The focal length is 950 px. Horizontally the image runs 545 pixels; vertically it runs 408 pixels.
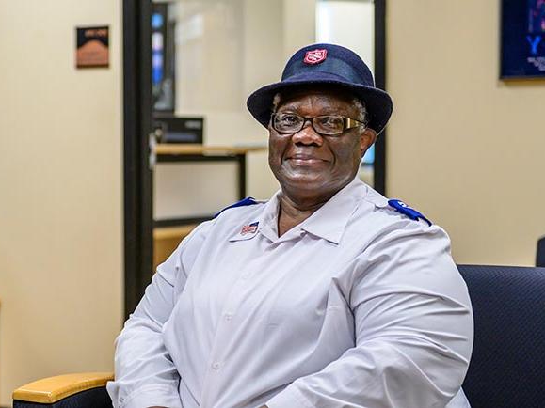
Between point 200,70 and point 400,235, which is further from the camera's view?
point 200,70

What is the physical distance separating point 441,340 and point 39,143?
2.60 meters

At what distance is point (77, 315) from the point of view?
153 inches

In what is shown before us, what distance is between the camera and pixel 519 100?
10.3 ft

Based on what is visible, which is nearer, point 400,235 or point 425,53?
point 400,235

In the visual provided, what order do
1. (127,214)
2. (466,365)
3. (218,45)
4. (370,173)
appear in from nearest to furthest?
(466,365) < (127,214) < (218,45) < (370,173)

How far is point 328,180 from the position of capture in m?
1.91

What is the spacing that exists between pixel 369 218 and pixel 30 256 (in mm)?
2404

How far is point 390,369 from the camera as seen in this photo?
1640mm

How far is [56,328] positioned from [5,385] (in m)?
0.35

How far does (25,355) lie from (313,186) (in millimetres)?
2437

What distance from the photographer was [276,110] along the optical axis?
194 cm

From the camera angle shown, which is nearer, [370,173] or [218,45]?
[218,45]

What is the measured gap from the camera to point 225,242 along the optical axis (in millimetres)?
2009

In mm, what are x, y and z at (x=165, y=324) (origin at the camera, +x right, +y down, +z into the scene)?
(-227, 256, 2018)

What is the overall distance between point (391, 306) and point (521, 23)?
1.74 meters

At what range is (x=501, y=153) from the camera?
3.19 metres

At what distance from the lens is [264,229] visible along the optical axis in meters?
1.96

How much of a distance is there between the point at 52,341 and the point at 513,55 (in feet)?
7.06

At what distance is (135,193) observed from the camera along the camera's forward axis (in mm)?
3749

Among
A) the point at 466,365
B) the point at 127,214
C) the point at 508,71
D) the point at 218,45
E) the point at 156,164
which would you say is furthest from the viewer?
the point at 218,45

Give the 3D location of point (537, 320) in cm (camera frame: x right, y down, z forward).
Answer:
(54, 24, 194)

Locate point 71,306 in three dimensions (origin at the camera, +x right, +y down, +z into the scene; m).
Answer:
(-0.82, 0.42, 3.89)
